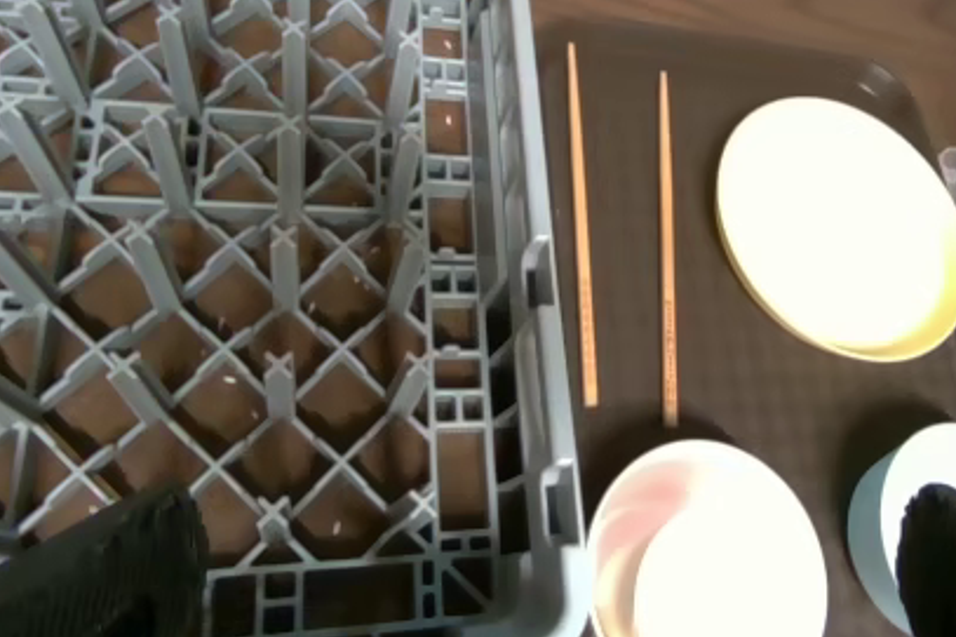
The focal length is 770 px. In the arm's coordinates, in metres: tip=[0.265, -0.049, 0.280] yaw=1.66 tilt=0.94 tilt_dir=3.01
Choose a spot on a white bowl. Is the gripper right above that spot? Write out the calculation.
White bowl: at (705, 546)
Going straight down, the gripper lands at: (356, 596)
Offset right in the image ≈ 0.171 m
Offset up in the image ≈ 0.026 m
Image right, in the arm's axes = (cos(yaw), sin(yaw)) = (cos(1.66), sin(1.66)) = (-0.089, 0.996)
Image up, in the arm's axes = (-sin(yaw), cos(yaw)) = (-0.996, -0.089)
Move = offset right * image right + offset up * image up = 0.171 * (-0.089, 0.996) + 0.026 * (-0.996, -0.089) = (-0.041, 0.168) m
Goal = tip + move = (0.265, -0.049) + (-0.041, 0.168) = (0.224, 0.119) m
Length of the move = sqrt((-0.041)^2 + 0.168^2) = 0.173 m
Lined up (within 0.02 m)? 0.173 >= 0.02, so no
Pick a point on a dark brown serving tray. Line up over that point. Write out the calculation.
Dark brown serving tray: at (809, 407)
Going straight down, the gripper lands at: (356, 596)
Offset right in the image ≈ 0.248 m
Offset up in the image ≈ 0.106 m
Image right, in the arm's axes = (cos(yaw), sin(yaw)) = (cos(1.66), sin(1.66)) = (-0.089, 0.996)
Image up, in the arm's axes = (-sin(yaw), cos(yaw)) = (-0.996, -0.089)
Move = offset right * image right + offset up * image up = 0.248 * (-0.089, 0.996) + 0.106 * (-0.996, -0.089) = (-0.128, 0.238) m
Goal = tip + move = (0.265, -0.049) + (-0.128, 0.238) = (0.137, 0.189) m
Length of the move = sqrt((-0.128)^2 + 0.238^2) = 0.270 m
Already lined up (within 0.02 m)? 0.270 >= 0.02, so no
